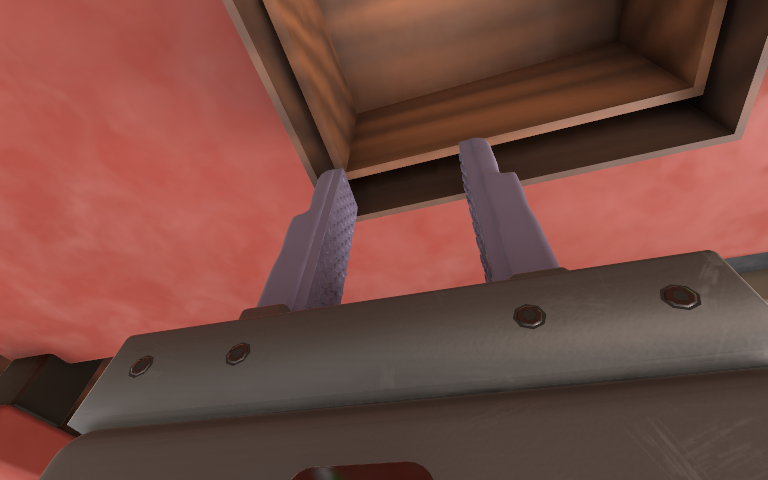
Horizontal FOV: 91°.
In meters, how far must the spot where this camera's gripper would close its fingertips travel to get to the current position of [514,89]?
0.081

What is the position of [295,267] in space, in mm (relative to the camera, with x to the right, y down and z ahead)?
(-24, 8, 104)

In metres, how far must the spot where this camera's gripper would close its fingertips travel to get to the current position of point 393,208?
0.017

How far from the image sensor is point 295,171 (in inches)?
10.08

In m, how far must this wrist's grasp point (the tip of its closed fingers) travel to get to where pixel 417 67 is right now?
0.085

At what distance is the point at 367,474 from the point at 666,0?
0.641 ft

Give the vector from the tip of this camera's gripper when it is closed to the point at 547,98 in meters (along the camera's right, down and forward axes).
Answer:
(0.065, -0.038, 0.018)

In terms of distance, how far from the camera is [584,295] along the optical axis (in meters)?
0.058

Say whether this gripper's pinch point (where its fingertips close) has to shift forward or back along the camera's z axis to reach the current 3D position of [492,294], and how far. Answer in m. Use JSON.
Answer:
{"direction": "back", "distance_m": 0.087}

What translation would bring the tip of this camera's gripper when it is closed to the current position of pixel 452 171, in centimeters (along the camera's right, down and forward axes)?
(2.3, -0.6, 2.0)

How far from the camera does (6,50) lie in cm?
20.9

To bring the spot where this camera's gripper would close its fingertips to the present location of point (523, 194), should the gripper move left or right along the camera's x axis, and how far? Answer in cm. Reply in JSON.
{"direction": "right", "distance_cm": 3.0}

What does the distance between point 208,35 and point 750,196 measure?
1.182 ft

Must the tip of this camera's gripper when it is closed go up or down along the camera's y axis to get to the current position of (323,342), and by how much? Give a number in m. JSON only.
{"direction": "down", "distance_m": 0.043}

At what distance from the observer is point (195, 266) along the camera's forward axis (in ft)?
1.053

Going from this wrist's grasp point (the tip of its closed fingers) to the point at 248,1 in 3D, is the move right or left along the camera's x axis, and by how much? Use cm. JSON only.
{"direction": "left", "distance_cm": 5.3}

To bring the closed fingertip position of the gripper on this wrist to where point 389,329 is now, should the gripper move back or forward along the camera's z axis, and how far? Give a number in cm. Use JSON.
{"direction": "back", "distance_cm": 8.7}

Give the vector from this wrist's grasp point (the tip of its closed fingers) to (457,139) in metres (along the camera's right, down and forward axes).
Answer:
(0.024, -0.019, 0.014)

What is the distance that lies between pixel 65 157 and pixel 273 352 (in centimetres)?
28.1

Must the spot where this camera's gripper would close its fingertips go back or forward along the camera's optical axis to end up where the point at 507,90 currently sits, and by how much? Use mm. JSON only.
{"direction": "forward", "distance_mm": 35}
